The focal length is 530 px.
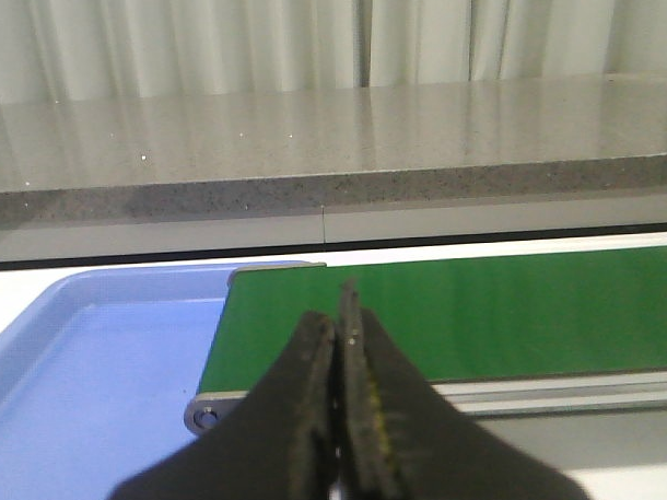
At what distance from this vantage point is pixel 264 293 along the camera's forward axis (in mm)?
403

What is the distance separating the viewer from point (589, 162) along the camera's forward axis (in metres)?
0.585

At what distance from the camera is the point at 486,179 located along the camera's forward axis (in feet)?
1.943

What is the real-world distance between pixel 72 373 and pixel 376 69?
872mm

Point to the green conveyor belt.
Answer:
(500, 311)

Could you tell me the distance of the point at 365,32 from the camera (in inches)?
42.10

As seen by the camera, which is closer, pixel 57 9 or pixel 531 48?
pixel 57 9

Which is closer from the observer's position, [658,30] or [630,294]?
[630,294]

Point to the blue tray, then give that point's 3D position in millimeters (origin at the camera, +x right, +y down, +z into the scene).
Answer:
(84, 387), at (-186, 103, 412)

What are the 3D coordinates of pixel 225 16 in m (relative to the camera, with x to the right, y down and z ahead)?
(-0.211, -0.456, 1.033)

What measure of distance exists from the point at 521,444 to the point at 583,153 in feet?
1.285

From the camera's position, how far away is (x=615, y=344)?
0.324 meters

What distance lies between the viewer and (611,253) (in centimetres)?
42.7

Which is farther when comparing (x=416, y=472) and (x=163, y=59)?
(x=163, y=59)

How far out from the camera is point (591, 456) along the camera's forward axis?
0.327 m

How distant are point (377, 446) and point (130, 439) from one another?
0.335 m

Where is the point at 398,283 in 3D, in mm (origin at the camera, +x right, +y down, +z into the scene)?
(49, 25, 405)

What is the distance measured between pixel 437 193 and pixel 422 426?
1.775ft

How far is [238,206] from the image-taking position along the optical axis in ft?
1.942
